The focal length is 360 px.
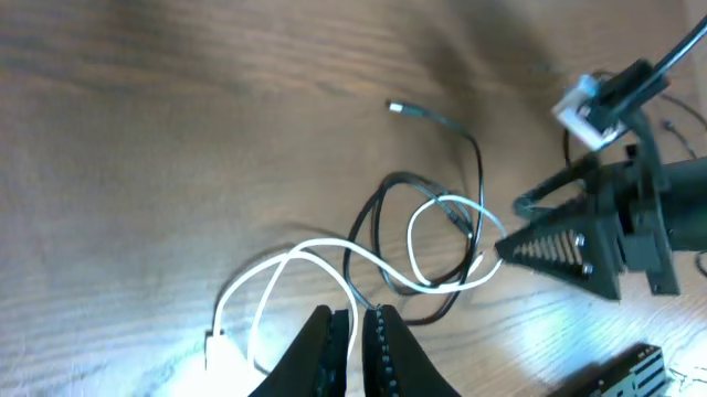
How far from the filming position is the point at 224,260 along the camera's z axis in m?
0.273

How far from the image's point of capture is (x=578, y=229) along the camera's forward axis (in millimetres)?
214

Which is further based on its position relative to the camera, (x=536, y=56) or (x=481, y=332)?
(x=536, y=56)

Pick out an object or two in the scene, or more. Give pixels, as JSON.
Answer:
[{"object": "white cable", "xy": [320, 245]}, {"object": "black cable", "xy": [479, 167]}]

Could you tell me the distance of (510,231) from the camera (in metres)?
0.429

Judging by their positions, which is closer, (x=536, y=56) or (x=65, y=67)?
(x=65, y=67)

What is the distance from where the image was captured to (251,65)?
29.4 cm

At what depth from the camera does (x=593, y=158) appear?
0.278 m

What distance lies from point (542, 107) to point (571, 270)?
0.318 meters

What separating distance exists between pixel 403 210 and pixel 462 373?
0.615 ft

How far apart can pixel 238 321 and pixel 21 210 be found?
155 mm

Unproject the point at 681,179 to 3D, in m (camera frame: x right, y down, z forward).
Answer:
(0.194, -0.012, 0.212)

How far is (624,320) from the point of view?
53.5cm

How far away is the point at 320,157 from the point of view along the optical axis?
318 millimetres

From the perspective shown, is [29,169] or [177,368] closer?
[29,169]

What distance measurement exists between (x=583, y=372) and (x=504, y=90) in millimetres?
390

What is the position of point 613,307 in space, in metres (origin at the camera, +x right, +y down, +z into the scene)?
(0.379, 0.159, 0.524)

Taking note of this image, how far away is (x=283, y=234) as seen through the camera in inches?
11.71
